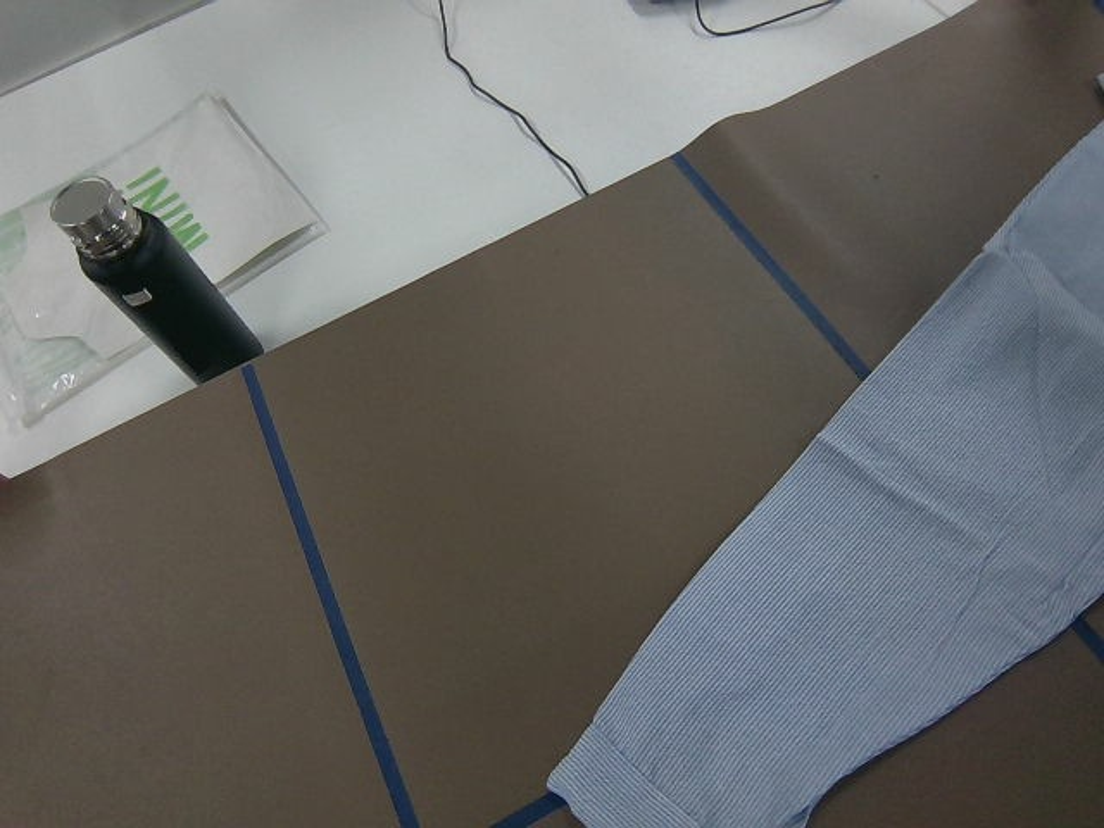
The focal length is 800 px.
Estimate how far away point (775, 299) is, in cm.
61.0
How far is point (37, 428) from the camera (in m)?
0.756
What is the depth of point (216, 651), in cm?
53.8
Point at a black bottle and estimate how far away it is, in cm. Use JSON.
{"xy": [128, 250], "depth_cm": 59.3}
